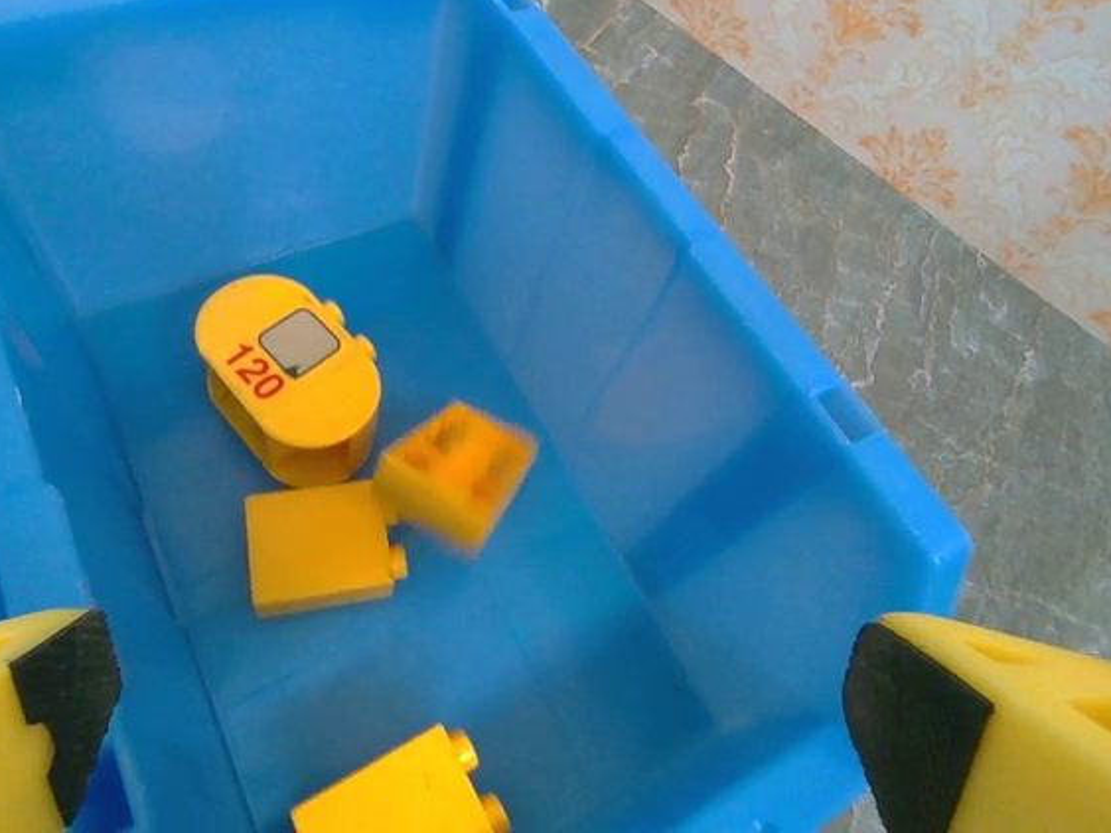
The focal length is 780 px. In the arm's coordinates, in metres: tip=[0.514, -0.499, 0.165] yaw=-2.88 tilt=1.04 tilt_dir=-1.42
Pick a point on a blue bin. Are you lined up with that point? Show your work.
Blue bin: at (721, 310)
Going straight down, the gripper lands at: (404, 751)
Error right in the image ≈ 0.057 m
Error up in the image ≈ 0.078 m
Image right, in the arm's axes = (cos(yaw), sin(yaw)) = (cos(-2.88), sin(-2.88)) = (-0.966, -0.259)
Image up, in the arm's axes = (-sin(yaw), cos(yaw)) = (0.259, -0.966)
Move = error right × image right + error up × image up = 0.057 × (-0.966, -0.259) + 0.078 × (0.259, -0.966) = (-0.035, -0.090) m
New position = tip + move = (0.514, -0.499) + (-0.035, -0.090) = (0.479, -0.589) m
Length of the move = √((-0.035)² + (-0.090)²) = 0.097 m
Lined up (within 0.02 m)? 0.097 ≥ 0.02, so no
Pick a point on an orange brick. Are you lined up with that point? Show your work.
Orange brick: at (454, 472)
Going straight down, the gripper lands at: (404, 751)
Error right in the image ≈ 0.010 m
Error up in the image ≈ 0.069 m
Image right, in the arm's axes = (cos(yaw), sin(yaw)) = (cos(-2.88), sin(-2.88)) = (-0.966, -0.259)
Image up, in the arm's axes = (-sin(yaw), cos(yaw)) = (0.259, -0.966)
Move = error right × image right + error up × image up = 0.010 × (-0.966, -0.259) + 0.069 × (0.259, -0.966) = (0.008, -0.069) m
New position = tip + move = (0.514, -0.499) + (0.008, -0.069) = (0.522, -0.568) m
Length of the move = √(0.008² + (-0.069)²) = 0.069 m
Lined up (within 0.02 m)? 0.069 ≥ 0.02, so no
